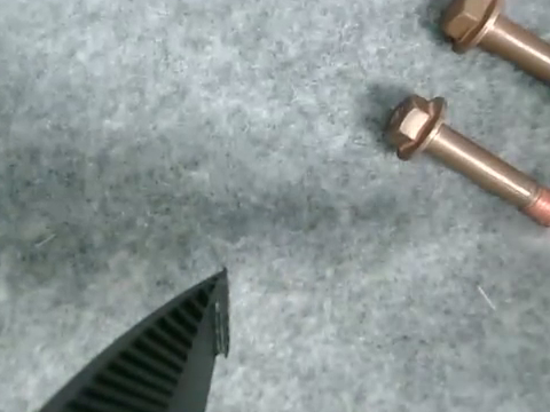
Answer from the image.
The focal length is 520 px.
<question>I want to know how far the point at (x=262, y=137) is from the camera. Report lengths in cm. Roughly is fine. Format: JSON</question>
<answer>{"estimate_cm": 16}</answer>
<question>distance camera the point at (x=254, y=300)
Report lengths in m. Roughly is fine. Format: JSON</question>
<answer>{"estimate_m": 0.15}</answer>
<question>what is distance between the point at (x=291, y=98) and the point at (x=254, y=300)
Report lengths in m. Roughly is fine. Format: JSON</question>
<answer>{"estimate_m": 0.06}</answer>
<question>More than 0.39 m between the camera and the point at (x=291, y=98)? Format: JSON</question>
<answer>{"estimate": false}</answer>
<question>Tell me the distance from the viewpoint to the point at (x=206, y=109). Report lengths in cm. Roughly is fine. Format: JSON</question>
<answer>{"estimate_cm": 15}</answer>
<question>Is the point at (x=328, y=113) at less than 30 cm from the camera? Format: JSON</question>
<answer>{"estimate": true}</answer>
